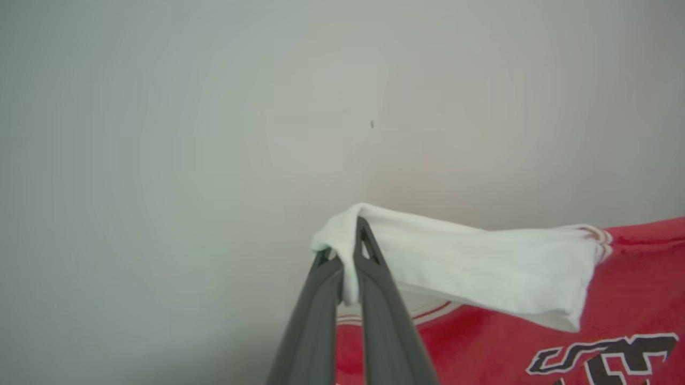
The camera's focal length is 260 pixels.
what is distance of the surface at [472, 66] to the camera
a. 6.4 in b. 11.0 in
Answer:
b.
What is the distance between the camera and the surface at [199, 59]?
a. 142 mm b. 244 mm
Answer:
b.
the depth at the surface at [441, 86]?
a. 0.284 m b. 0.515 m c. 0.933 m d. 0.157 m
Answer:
a.
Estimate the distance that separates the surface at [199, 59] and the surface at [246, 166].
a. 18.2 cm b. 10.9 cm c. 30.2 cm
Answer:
b.
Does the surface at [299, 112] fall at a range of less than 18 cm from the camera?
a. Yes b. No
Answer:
b.
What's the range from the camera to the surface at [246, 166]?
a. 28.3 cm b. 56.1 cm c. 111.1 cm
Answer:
a.
